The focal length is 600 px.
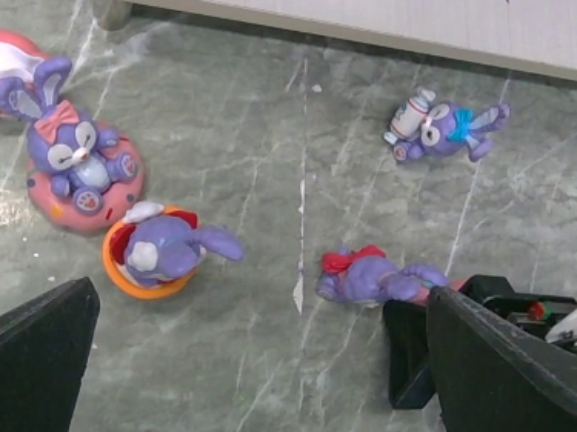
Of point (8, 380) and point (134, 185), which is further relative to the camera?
point (134, 185)

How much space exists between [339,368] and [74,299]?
27.5 centimetres

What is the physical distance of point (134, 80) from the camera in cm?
36.4

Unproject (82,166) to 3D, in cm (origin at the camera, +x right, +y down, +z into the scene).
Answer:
(-10.9, -2.6, 31.8)

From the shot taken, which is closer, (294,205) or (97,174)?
(97,174)

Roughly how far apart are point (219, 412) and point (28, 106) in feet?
0.656

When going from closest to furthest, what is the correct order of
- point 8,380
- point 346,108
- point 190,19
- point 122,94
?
point 8,380, point 122,94, point 190,19, point 346,108

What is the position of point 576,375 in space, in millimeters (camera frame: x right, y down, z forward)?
(42, 24, 88)

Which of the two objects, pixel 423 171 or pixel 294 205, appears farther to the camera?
pixel 423 171

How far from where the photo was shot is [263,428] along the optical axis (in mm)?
362

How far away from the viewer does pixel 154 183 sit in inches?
14.17

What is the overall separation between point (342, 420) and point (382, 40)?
239 millimetres

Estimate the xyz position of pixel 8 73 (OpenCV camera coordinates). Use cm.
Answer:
(-13.2, -6.8, 28.3)

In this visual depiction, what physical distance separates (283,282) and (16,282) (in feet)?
0.512

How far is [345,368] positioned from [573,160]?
266 mm

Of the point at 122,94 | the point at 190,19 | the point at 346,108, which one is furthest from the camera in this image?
the point at 346,108

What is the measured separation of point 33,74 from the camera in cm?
28.8

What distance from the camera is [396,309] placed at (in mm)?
377

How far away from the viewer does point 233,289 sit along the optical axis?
36.8 centimetres

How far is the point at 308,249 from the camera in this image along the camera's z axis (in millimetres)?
391

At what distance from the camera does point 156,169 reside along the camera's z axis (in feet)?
1.185

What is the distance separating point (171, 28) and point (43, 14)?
0.075 meters

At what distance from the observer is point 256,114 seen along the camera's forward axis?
0.392 metres
